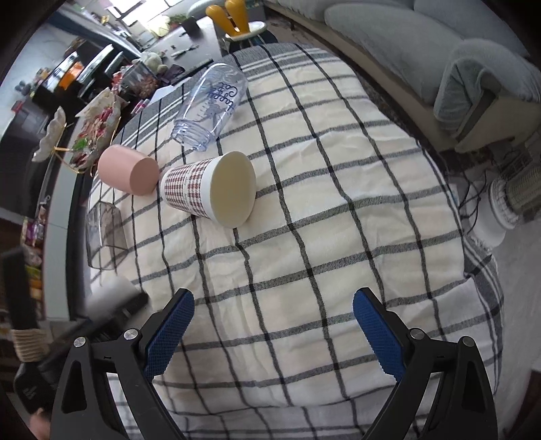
Give me the direct distance from the spot at pixel <189, 106> to the spot at pixel <116, 158>. (in inches) Leave out the unit. Answer: 5.5
Give me the direct distance from the spot at pixel <344, 243> to the spot at pixel <293, 389>. (in inches) Leave out the unit. Answer: 6.2
Give me the direct distance from the spot at pixel <387, 107> to the spot at pixel <346, 332>. (in inches) Leave out the unit. Answer: 38.7
Give me the depth of the spot at pixel <344, 243>. (in inches) Leave out the unit. Answer: 7.5
Distance of the spot at pixel <387, 107> from the lens, in inches? Leave out the unit. Answer: 28.5
Between the spot at pixel <396, 328> and the spot at pixel <189, 106>, which is nearer the lens? Answer: spot at pixel <396, 328>
Which one is farther, camera-wise: the spot at pixel <116, 158> or the spot at pixel <293, 389>? Answer: spot at pixel <116, 158>
